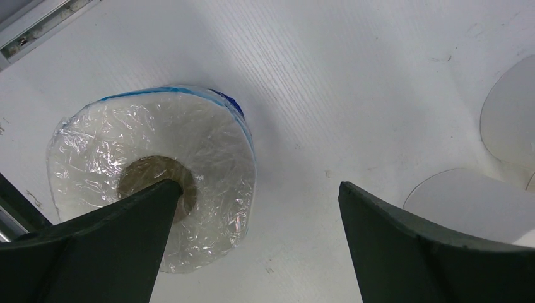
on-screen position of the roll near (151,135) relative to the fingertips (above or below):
Above.
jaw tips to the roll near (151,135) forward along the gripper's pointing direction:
1 centimeter.
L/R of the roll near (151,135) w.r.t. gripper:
Left.
